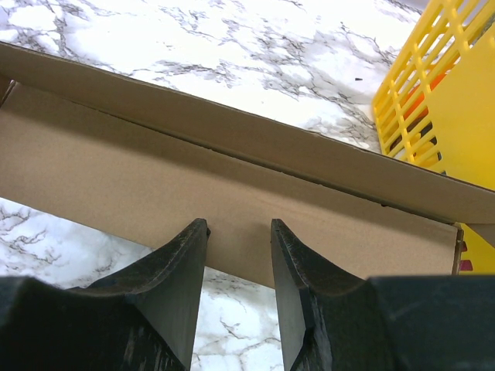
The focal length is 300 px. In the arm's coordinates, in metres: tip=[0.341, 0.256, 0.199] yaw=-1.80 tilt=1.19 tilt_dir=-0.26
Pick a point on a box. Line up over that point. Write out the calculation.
Box: at (129, 158)
Going straight down, the gripper lands at: (236, 230)
Offset right in the image ≈ -0.057 m
Offset up in the image ≈ 0.036 m
Image right, in the arm's axes = (cos(yaw), sin(yaw)) = (cos(-1.80), sin(-1.80)) = (-0.227, -0.974)
Image up, in the arm's axes = (-sin(yaw), cos(yaw)) = (0.974, -0.227)
Move = offset right * image right + offset up * image up = -0.057 * (-0.227, -0.974) + 0.036 * (0.974, -0.227) = (0.048, 0.047) m
Target = tip + move = (0.341, 0.256) + (0.048, 0.047) = (0.389, 0.303) m
Length of the move = sqrt(0.048^2 + 0.047^2) = 0.067 m
Lined up already (within 0.02 m)? 0.067 >= 0.02, so no
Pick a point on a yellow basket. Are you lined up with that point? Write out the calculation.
Yellow basket: at (434, 111)
Going straight down, the gripper lands at: (236, 230)
Offset right in the image ≈ 0.175 m
Offset up in the image ≈ 0.117 m
Image right, in the arm's axes = (cos(yaw), sin(yaw)) = (cos(-1.80), sin(-1.80)) = (-0.227, -0.974)
Image up, in the arm's axes = (-sin(yaw), cos(yaw)) = (0.974, -0.227)
Move = offset right * image right + offset up * image up = 0.175 * (-0.227, -0.974) + 0.117 * (0.974, -0.227) = (0.074, -0.197) m
Target = tip + move = (0.341, 0.256) + (0.074, -0.197) = (0.415, 0.059) m
Length of the move = sqrt(0.074^2 + (-0.197)^2) = 0.210 m
Lined up (within 0.02 m)? 0.210 >= 0.02, so no
